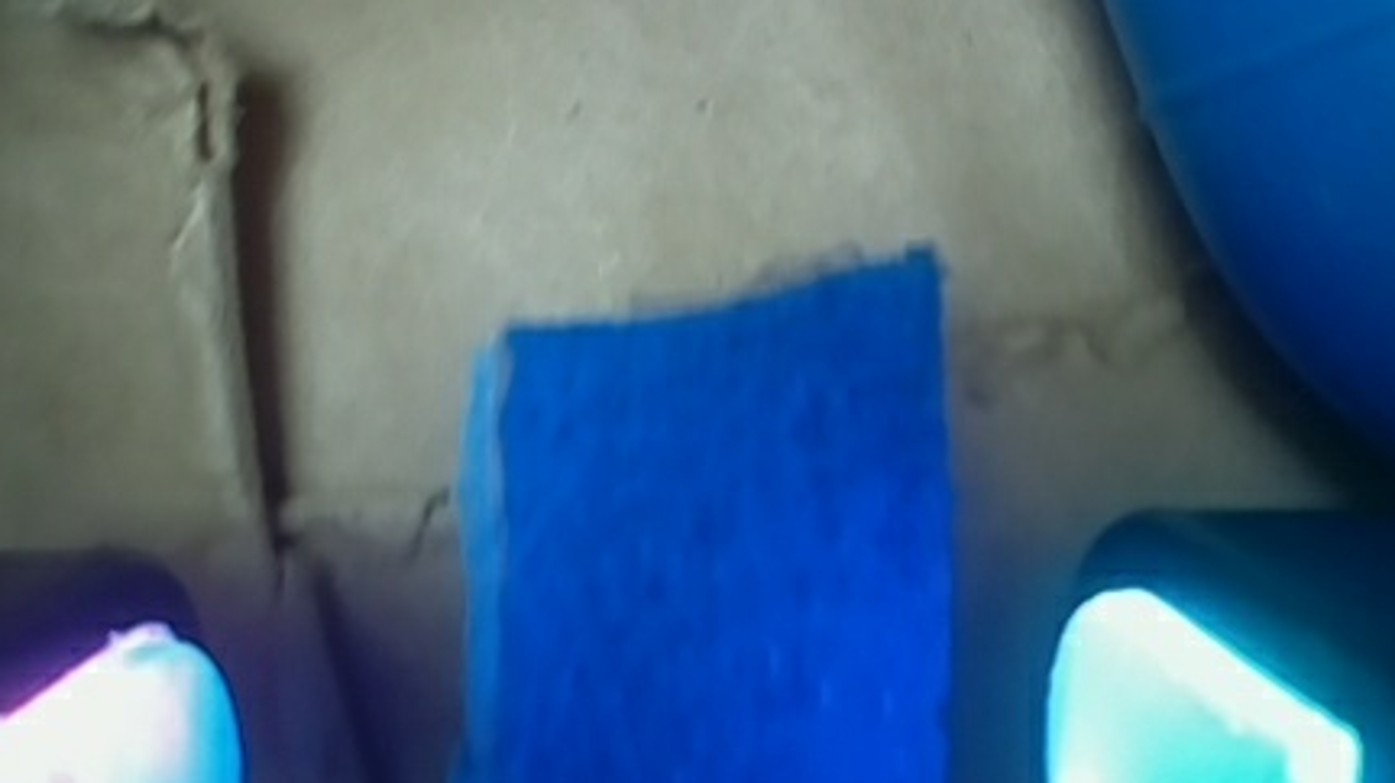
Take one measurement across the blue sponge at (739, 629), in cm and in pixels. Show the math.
Real span ≈ 2.9 cm
Edges: (467, 629), (953, 629)
Span in the image = 953 - 467 = 486 px
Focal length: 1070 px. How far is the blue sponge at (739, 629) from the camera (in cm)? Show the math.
Distance from the camera = focal length * real span / span in the image = 1070 * 2.9 / 486 = 6.4 cm
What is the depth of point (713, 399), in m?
0.06
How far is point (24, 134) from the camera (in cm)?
8.9
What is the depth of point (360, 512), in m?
0.09
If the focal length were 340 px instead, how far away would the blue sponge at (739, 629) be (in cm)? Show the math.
Distance from the camera = focal length * real span / span in the image = 340 * 2.9 / 486 = 2.0 cm
